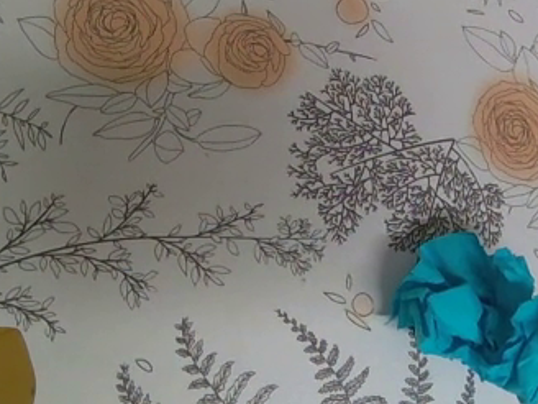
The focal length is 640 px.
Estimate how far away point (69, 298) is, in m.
0.175
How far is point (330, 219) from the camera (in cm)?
20.7
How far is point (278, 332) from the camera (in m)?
0.192
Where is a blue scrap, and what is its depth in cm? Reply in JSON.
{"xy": [492, 317], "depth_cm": 20.7}
